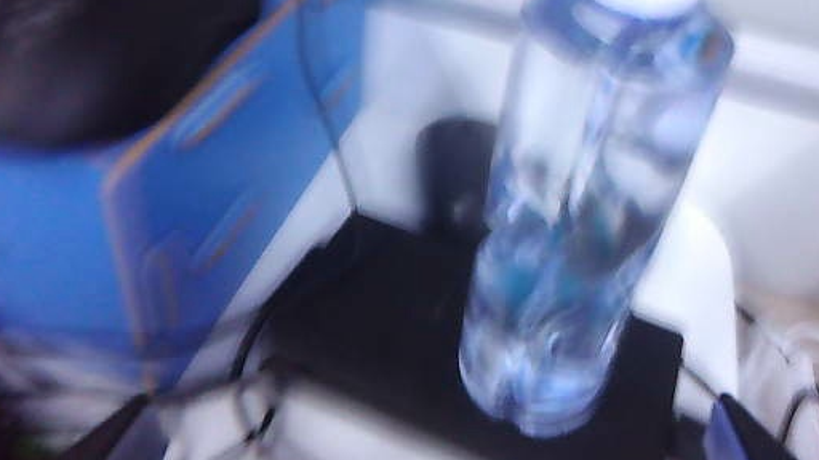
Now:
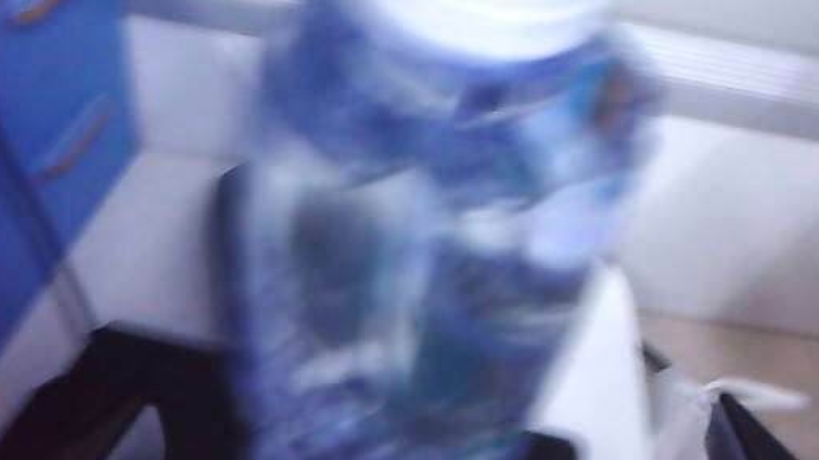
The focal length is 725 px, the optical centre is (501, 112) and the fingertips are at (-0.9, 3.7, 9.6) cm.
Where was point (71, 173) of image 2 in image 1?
[333, 109]
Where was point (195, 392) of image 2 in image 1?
[415, 258]
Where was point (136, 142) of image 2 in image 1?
[364, 100]
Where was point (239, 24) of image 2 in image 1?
[448, 18]
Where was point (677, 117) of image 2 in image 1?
[782, 112]
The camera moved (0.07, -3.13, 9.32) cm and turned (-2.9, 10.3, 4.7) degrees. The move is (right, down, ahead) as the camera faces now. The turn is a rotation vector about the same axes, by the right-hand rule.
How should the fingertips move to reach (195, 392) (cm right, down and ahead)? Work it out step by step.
Same point in image 1: (415, 258)
Lens distortion: small
Corrected for the turn = (415, 258) rotated by (2.9, -10.3, -4.7) degrees = (291, 237)
Shift in y = 237 − 392 = -155 px
Pixels from centre = 237 − 112 = 125 px
Depth = (focal length × move down − pixels from centre × move ahead) ÷ shift = (725 × (-3.13) − 125 × 9.32) ÷ (-155) = (-2269.25 − 1165) ÷ (-155) = -3434.25 ÷ (-155) = 22.2 cm
Right of the camera = (x − centre x) × depth ÷ focal length = (195 − 501) × 22.2 ÷ 725 = -9.4 cm
Down from the camera = (y − centre y) × depth ÷ focal length = (392 − 112) × 22.2 ÷ 725 = 8.6 cm
Offset = (right, down, depth) − fingertips = (-9.4, 8.6, 22.2) − (-0.9, 3.7, 9.6) = (-8.5, 4.9, 12.6) cm
If I closed now, would that point be between the fingertips? no
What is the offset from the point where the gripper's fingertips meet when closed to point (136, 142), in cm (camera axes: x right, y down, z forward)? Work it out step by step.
Same point in image 1: (364, 100)
Lens distortion: small
Corrected for the turn = (364, 100) rotated by (2.9, -10.3, -4.7) degrees = (220, 79)
Shift in x = 220 − 136 = 84 px
Pixels from centre = 220 − 501 = -281 px
Depth = (focal length × move right − pixels from centre × move ahead) ÷ shift = (725 × 0.07 − (-281) × 9.32) ÷ 84 = (50.75 − (-2618.92)) ÷ 84 = 2669.67 ÷ 84 = 31.8 cm
Right of the camera = (x − centre x) × depth ÷ focal length = (136 − 501) × 31.8 ÷ 725 = -16.0 cm
Down from the camera = (y − centre y) × depth ÷ focal length = (142 − 112) × 31.8 ÷ 725 = 1.3 cm
Offset = (right, down, depth) − fingertips = (-16.0, 1.3, 31.8) − (-0.9, 3.7, 9.6) = (-15.1, -2.4, 22.2) cm
If I closed now, would that point be between the fingertips? no
